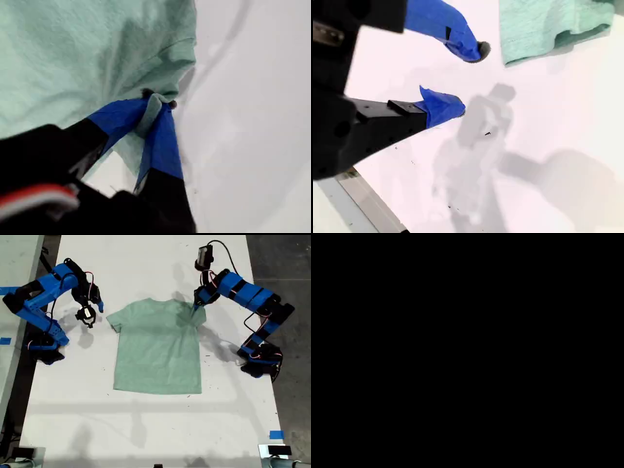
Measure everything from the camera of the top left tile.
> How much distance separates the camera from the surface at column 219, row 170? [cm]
28.3
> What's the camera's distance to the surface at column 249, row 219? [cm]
30.8
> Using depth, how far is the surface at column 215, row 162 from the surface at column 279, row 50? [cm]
13.7
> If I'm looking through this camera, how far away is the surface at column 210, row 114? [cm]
25.0
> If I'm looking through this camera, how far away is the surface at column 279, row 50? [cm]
20.3
